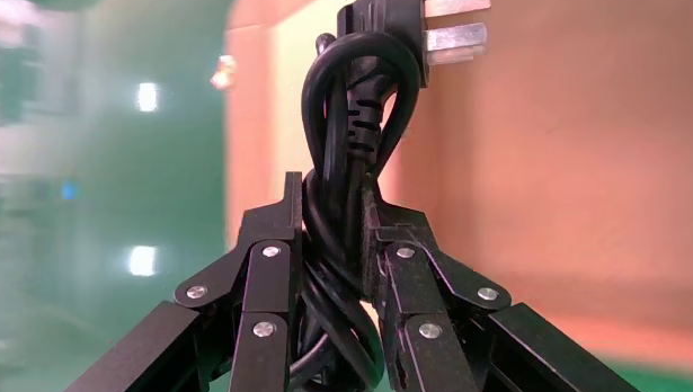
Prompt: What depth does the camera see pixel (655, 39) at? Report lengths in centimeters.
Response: 28.6 cm

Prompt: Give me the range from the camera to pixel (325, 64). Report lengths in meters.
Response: 0.138 m

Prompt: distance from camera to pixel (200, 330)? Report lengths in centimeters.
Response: 10.0 cm

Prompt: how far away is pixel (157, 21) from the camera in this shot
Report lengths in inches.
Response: 22.2 in

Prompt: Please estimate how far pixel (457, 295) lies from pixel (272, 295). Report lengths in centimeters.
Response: 4.1 cm

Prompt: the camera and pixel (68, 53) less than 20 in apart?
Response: nope

